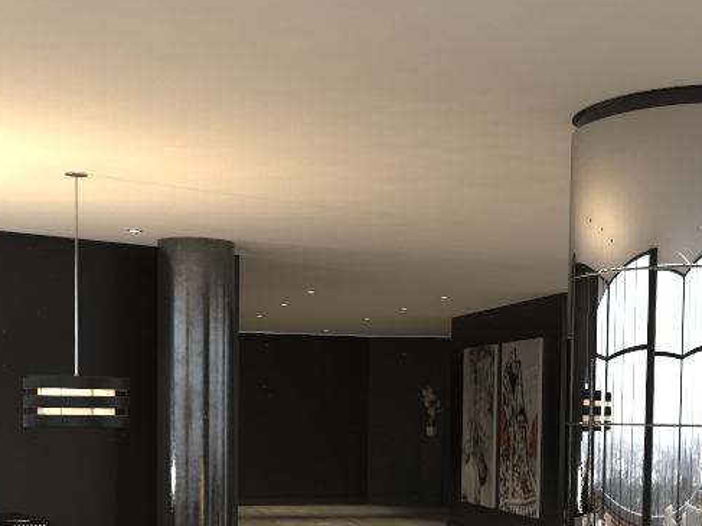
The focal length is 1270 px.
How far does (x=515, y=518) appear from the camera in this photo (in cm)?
1362

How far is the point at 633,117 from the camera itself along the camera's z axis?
16.1ft

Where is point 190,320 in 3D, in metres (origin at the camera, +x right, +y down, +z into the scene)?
(-1.14, 0.42, 9.19)

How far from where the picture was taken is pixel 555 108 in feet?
17.1

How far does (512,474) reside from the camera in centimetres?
1370

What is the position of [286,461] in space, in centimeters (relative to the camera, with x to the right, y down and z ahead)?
(-104, 314, 2014)

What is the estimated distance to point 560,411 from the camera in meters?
12.6

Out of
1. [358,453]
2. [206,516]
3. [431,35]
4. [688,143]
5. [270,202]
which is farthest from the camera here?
[358,453]

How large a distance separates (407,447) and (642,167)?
52.1 feet

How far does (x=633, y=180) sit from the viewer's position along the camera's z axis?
489 centimetres

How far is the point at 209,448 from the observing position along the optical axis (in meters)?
9.12

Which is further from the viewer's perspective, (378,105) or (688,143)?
(378,105)

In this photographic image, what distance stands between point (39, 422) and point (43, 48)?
2.53 metres

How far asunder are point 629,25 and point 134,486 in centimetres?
640

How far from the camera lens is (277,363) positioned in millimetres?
20279

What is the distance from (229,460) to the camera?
9.27m

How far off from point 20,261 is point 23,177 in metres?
2.24

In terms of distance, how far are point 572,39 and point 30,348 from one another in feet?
19.3

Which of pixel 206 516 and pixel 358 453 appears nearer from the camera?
pixel 206 516

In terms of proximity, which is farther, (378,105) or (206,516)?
(206,516)

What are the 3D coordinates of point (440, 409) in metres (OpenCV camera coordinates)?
(1.43, 2.33, 20.27)

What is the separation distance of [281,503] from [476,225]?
12455 millimetres

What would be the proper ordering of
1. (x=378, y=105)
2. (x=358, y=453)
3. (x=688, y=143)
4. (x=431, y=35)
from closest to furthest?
(x=431, y=35) → (x=688, y=143) → (x=378, y=105) → (x=358, y=453)
